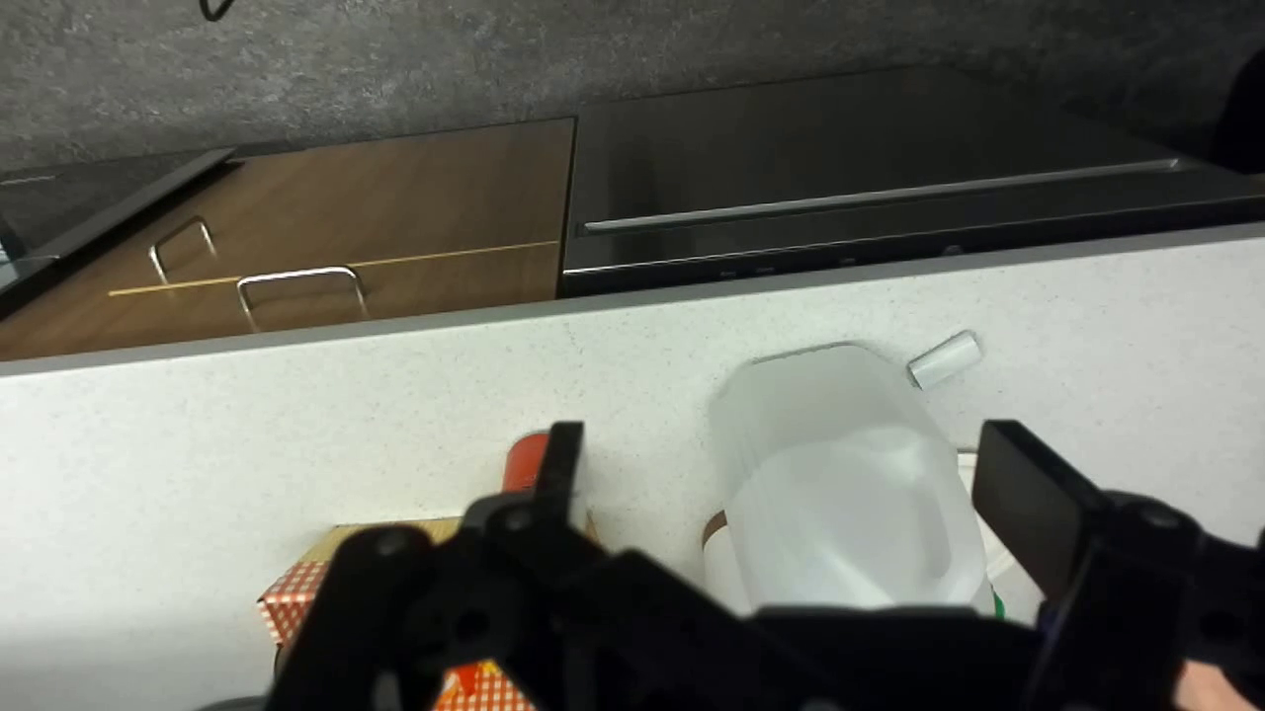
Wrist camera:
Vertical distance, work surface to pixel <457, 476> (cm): 0.0
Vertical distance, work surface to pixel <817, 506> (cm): 16.7
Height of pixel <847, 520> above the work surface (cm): 17.9
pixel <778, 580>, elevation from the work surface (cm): 19.0
